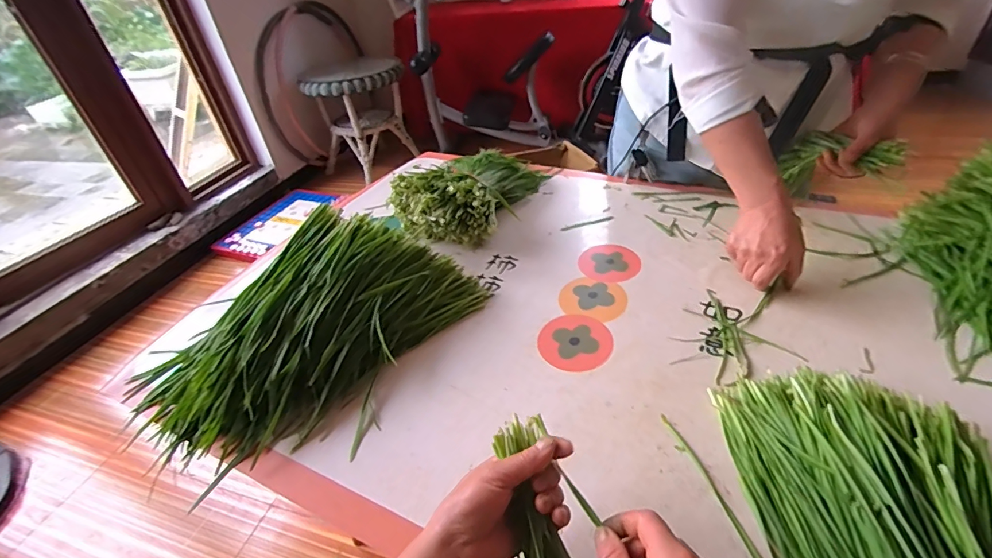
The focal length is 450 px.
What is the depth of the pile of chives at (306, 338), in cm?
57.8
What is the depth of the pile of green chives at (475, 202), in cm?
84.5
